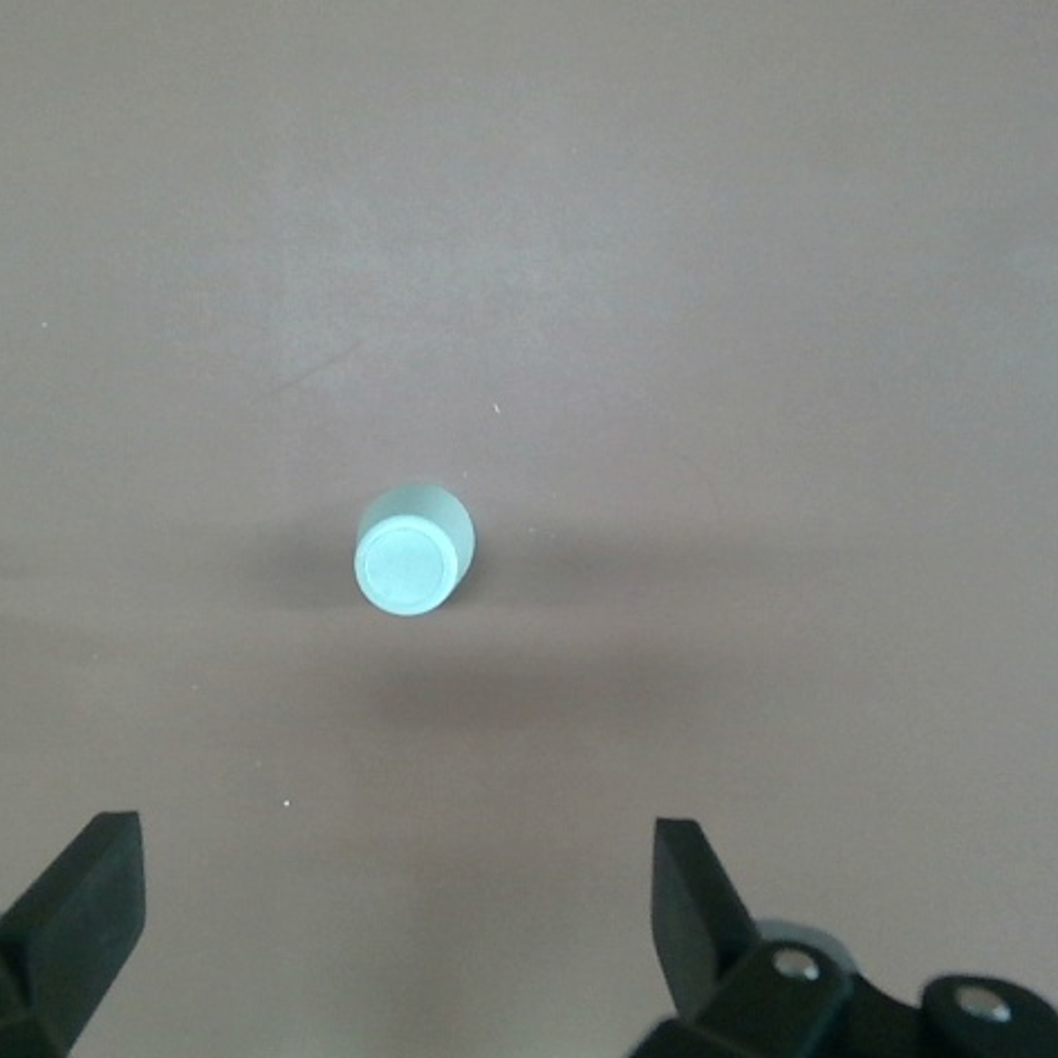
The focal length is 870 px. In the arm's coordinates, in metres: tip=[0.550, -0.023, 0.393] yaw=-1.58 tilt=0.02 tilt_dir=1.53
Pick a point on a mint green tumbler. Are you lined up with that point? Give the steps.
Mint green tumbler: at (418, 530)
Spot straight below the gripper: (451, 566)
Gap right in the picture ≈ -0.018 m
Gap up in the picture ≈ 0.021 m
Picture right, in the arm's axes = (cos(yaw), sin(yaw)) = (cos(-1.58), sin(-1.58)) = (-0.009, -1.000)
Picture up, in the arm's axes = (-sin(yaw), cos(yaw)) = (1.000, -0.009)
Move = gap right × picture right + gap up × picture up = -0.018 × (-0.009, -1.000) + 0.021 × (1.000, -0.009) = (0.021, 0.018) m
Target = tip + move = (0.550, -0.023) + (0.021, 0.018) = (0.571, -0.005) m
Distance to move = √(0.021² + 0.018²) = 0.028 m
Lined up (within 0.02 m)? 0.028 ≥ 0.02, so no
